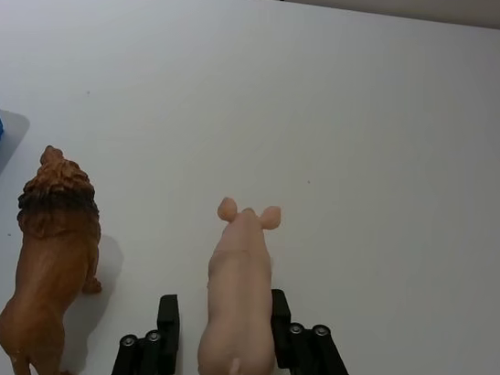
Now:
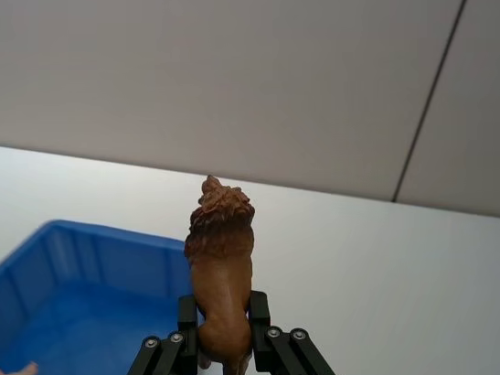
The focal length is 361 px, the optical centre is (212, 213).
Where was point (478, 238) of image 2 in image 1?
[368, 36]
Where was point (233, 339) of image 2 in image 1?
moved
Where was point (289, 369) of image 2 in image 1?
on the gripper
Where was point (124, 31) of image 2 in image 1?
out of view
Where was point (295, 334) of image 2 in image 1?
on the gripper
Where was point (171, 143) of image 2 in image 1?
out of view
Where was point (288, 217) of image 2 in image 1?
[141, 16]
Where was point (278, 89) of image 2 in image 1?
out of view
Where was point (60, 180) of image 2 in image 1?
out of view
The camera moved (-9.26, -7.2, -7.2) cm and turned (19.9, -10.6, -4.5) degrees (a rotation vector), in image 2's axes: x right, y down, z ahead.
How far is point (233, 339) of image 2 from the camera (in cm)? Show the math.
Same point in image 1: it moved, so can't triangulate
Estimated depth ≈ 15.2 cm
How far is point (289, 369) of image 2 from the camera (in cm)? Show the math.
Same point in image 1: it moves with the camera, so can't triangulate
Estimated depth ≈ 13.0 cm
